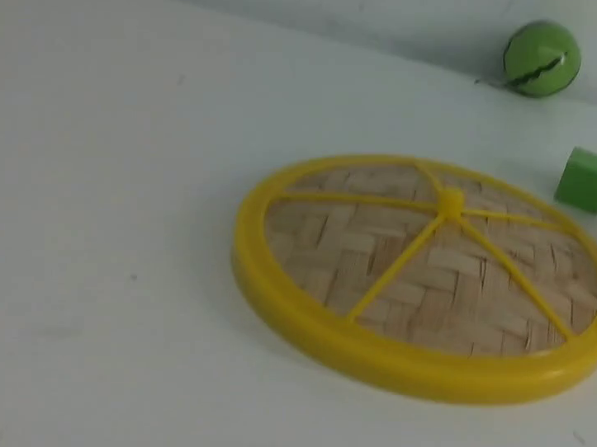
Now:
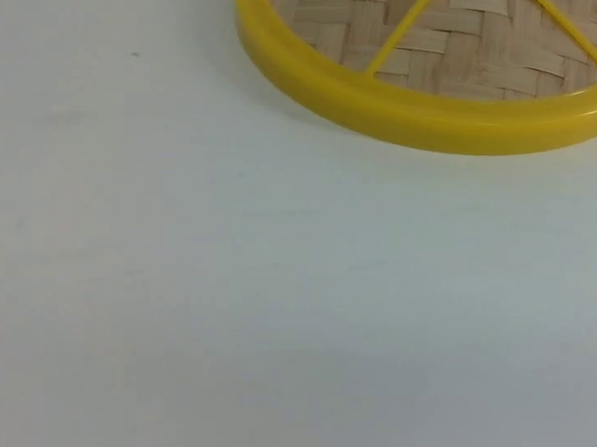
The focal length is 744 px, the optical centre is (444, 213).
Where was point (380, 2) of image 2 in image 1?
[366, 254]
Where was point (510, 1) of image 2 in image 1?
[482, 265]
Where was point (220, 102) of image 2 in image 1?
[205, 331]
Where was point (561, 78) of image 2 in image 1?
[525, 339]
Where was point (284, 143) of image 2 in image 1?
[261, 377]
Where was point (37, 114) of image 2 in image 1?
[30, 326]
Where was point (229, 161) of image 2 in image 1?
[206, 390]
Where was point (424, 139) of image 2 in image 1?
[394, 386]
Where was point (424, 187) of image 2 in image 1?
[389, 434]
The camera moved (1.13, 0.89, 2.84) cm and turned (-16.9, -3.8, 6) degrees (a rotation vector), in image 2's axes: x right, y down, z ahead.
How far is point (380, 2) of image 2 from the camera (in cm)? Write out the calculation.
In image 1: (366, 254)
Lens distortion: small
Corrected for the turn = (366, 254) rotated by (16.9, 3.8, -6) degrees = (408, 37)
Parallax in y = 37 - 2 = 35 px
Pixels from centre = 37 - 213 = -176 px
Depth = (focal length * move down - pixels from centre * move ahead) / parallax = (744 * 0.89 - (-176) * 2.84) / 35 = (662.16 - (-499.84)) / 35 = 1162 / 35 = 33.2 cm
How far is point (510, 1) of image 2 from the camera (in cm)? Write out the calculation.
In image 1: (482, 265)
Lens distortion: small
Corrected for the turn = (482, 265) rotated by (16.9, 3.8, -6) degrees = (527, 35)
Parallax in y = 35 - 1 = 34 px
Pixels from centre = 35 - 213 = -178 px
Depth = (focal length * move down - pixels from centre * move ahead) / parallax = (744 * 0.89 - (-178) * 2.84) / 34 = (662.16 - (-505.52)) / 34 = 1167.68 / 34 = 34.3 cm
